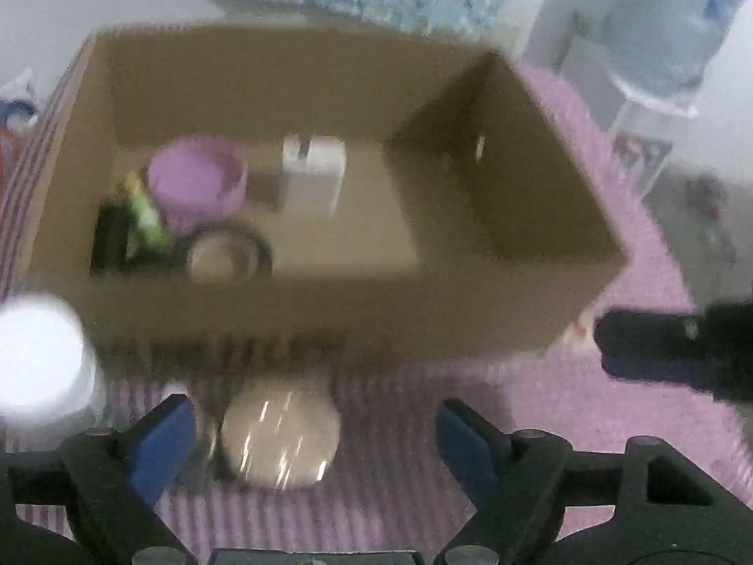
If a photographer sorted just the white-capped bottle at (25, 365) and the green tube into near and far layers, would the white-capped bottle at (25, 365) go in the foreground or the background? the foreground
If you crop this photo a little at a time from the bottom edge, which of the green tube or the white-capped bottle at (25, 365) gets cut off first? the white-capped bottle
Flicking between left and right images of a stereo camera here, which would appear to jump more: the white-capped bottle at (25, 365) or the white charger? the white-capped bottle
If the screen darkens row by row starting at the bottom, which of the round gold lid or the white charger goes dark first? the round gold lid
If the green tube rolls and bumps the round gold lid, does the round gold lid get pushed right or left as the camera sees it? right
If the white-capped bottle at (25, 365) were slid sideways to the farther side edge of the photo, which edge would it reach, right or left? right
